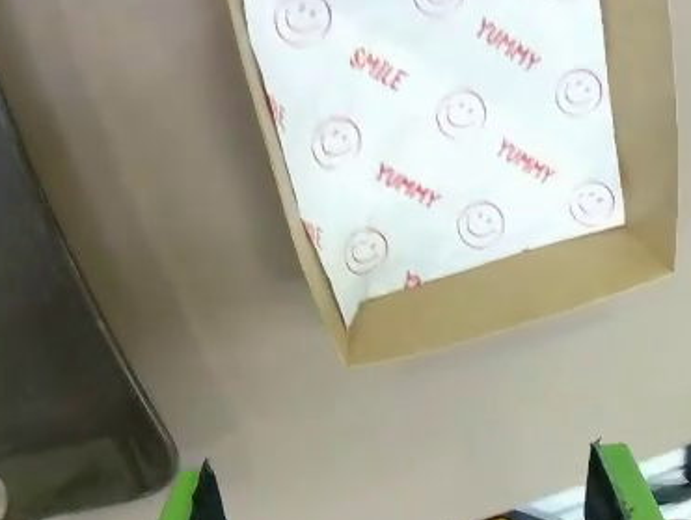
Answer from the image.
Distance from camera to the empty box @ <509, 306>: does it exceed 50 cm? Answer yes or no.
No

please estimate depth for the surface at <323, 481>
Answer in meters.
0.303

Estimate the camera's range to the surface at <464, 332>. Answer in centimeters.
23.6

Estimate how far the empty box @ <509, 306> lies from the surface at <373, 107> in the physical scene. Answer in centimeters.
8.7

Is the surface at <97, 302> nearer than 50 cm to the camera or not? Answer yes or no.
Yes

